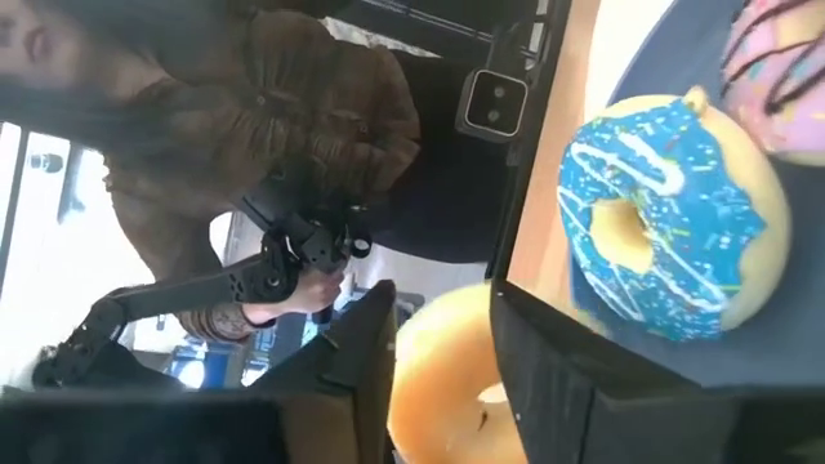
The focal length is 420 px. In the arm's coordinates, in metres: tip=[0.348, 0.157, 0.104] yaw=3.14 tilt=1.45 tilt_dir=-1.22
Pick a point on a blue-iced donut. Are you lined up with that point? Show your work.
Blue-iced donut: at (670, 232)
Going straight down, the gripper lands at: (725, 365)
Gap right in the image ≈ 0.029 m, ignoring height (the point only appears left of the landing spot because of the viewpoint)
Gap up in the image ≈ 0.018 m
Image right, in the arm's axes = (cos(yaw), sin(yaw)) = (cos(3.14), sin(3.14)) = (-1.000, 0.002)
Image up, in the arm's axes = (-sin(yaw), cos(yaw)) = (-0.002, -1.000)
Move = gap right · image right + gap up · image up = 0.029 · (-1.000, 0.002) + 0.018 · (-0.002, -1.000) = (-0.029, -0.018) m
Target = tip + move = (0.348, 0.157) + (-0.029, -0.018) = (0.319, 0.139) m
Distance to move = √((-0.029)² + (-0.018)²) = 0.034 m
Lined up (within 0.02 m)? 0.034 ≥ 0.02, so no
